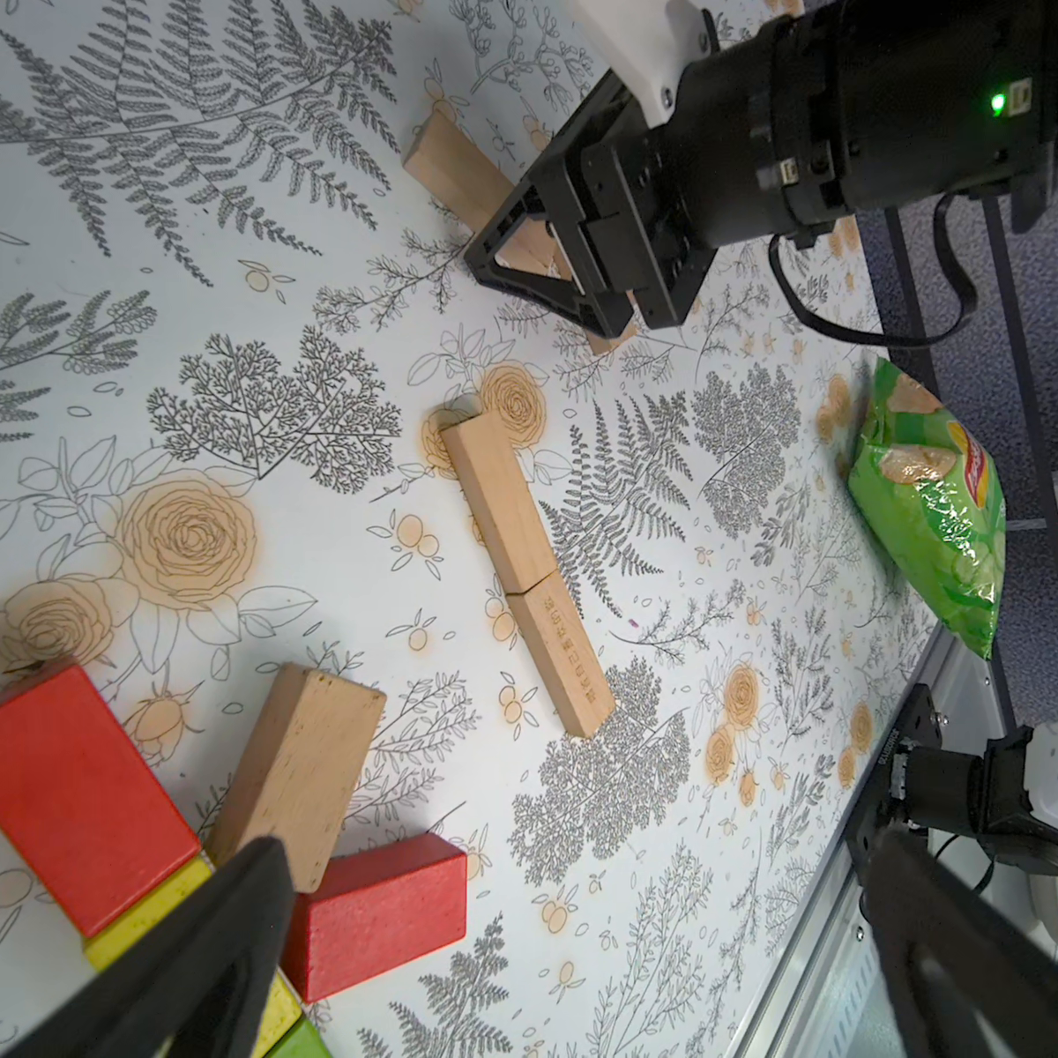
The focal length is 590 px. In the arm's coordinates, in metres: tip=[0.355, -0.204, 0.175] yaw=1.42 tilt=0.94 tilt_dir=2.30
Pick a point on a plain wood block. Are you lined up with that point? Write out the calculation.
Plain wood block: at (305, 755)
Spot straight below the gripper: (308, 761)
Error right in the image ≈ 0.000 m
Error up in the image ≈ 0.002 m
Image right, in the arm's axes = (cos(yaw), sin(yaw)) = (cos(1.42), sin(1.42)) = (0.150, 0.989)
Image up, in the arm's axes = (-sin(yaw), cos(yaw)) = (-0.989, 0.150)
Move = error right × image right + error up × image up = 0.000 × (0.150, 0.989) + 0.002 × (-0.989, 0.150) = (-0.002, 0.000) m
New position = tip + move = (0.355, -0.204) + (-0.002, 0.000) = (0.353, -0.204) m
Length of the move = √((-0.002)² + 0.000²) = 0.002 m
Lined up (within 0.02 m)? 0.002 < 0.02, so yes
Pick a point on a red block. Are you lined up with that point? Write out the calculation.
Red block: at (46, 758)
Spot straight below the gripper: (308, 761)
Error right in the image ≈ -0.064 m
Error up in the image ≈ 0.007 m
Image right, in the arm's axes = (cos(yaw), sin(yaw)) = (cos(1.42), sin(1.42)) = (0.150, 0.989)
Image up, in the arm's axes = (-sin(yaw), cos(yaw)) = (-0.989, 0.150)
Move = error right × image right + error up × image up = -0.064 × (0.150, 0.989) + 0.007 × (-0.989, 0.150) = (-0.017, -0.062) m
New position = tip + move = (0.355, -0.204) + (-0.017, -0.062) = (0.338, -0.266) m
Length of the move = √((-0.017)² + (-0.062)²) = 0.064 m
Lined up (within 0.02 m)? 0.064 ≥ 0.02, so no
